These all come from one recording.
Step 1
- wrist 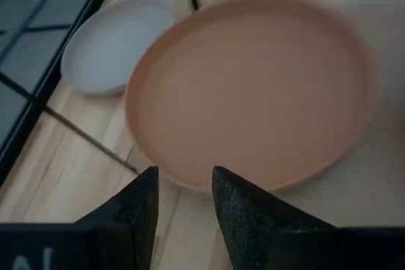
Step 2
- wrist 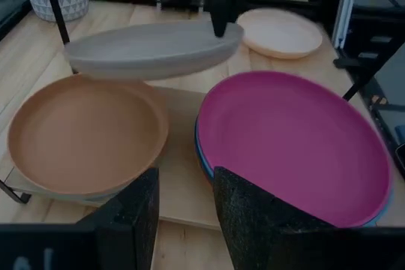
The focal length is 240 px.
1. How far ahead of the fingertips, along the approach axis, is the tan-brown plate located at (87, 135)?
194 mm.
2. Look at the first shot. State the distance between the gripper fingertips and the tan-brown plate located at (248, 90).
137 mm.
